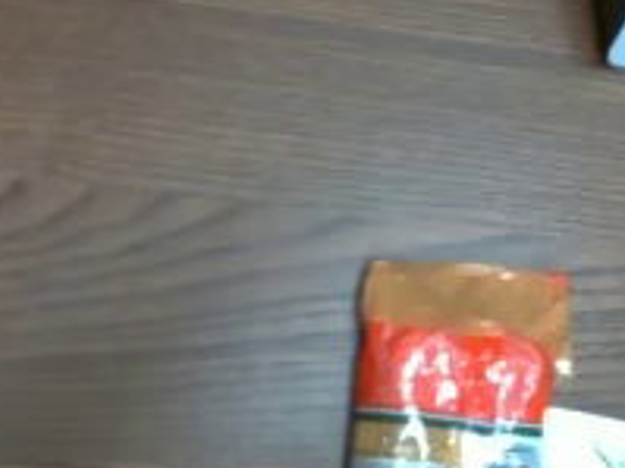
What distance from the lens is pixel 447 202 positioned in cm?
49.1

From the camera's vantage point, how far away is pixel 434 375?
446mm

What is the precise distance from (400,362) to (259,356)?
66 millimetres

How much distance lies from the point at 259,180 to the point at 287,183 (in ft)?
0.042

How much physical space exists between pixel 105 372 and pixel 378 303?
0.123 m

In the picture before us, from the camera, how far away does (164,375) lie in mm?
466

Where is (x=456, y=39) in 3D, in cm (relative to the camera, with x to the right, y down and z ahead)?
(7.3, -9.5, 50.8)

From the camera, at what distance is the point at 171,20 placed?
500mm

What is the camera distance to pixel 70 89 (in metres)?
0.490

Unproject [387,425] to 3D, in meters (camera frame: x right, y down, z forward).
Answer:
(0.034, 0.084, 0.445)

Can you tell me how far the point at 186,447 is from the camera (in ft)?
1.511

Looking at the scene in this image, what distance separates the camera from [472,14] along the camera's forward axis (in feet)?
1.678

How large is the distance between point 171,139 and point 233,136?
28mm

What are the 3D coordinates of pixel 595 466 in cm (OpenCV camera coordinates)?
(13.0, 10.7, 45.0)

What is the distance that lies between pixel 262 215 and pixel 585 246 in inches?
6.18

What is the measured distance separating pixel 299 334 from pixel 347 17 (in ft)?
0.509

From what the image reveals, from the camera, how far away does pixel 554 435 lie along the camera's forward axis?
454 millimetres

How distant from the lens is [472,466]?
0.438m
